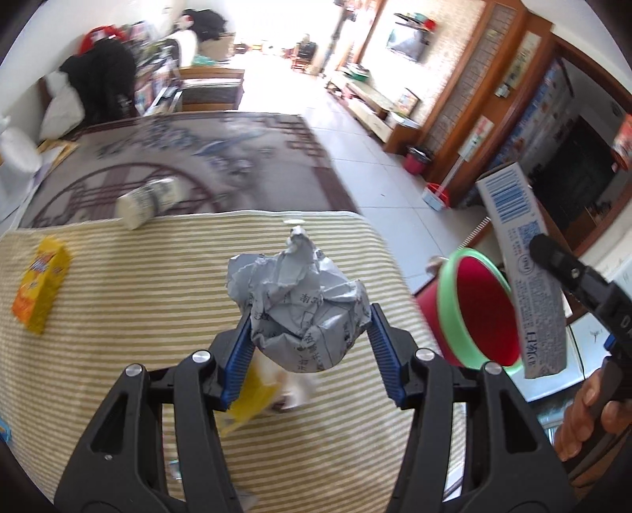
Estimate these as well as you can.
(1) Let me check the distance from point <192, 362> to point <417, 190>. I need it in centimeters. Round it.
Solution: I get 235 cm.
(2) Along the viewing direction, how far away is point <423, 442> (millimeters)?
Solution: That's 40 mm.
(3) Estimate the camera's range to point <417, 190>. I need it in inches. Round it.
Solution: The depth is 83 in.
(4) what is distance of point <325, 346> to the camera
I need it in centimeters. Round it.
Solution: 9 cm.
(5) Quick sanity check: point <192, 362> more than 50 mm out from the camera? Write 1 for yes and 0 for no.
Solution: 1
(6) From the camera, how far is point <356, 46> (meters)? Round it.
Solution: Looks like 2.93 m.
